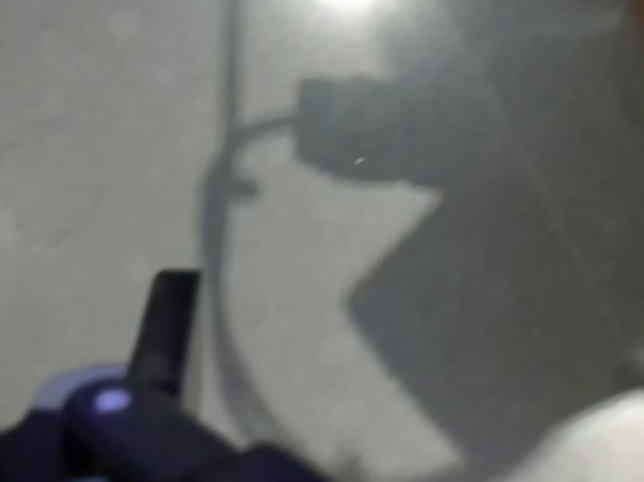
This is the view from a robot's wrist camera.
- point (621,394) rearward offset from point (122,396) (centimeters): 25.6
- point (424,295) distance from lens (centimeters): 38.8
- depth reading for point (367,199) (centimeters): 39.2
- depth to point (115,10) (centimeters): 41.6
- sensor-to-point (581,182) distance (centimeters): 36.7
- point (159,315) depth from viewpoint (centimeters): 13.7
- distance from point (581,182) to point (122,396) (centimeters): 28.3
